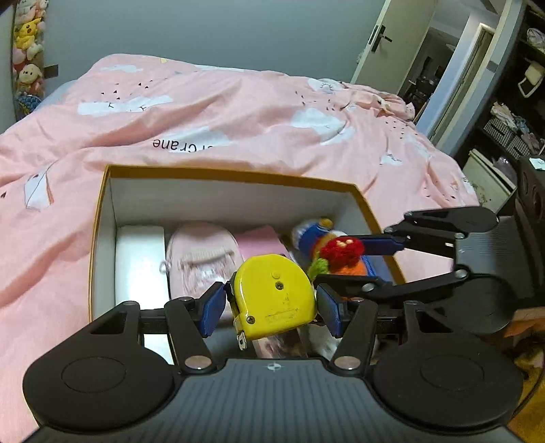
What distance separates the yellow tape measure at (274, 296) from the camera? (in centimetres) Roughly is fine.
13 centimetres.

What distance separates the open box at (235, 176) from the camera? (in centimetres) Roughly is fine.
25 centimetres.

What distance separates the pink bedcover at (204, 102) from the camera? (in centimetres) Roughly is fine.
45 centimetres.

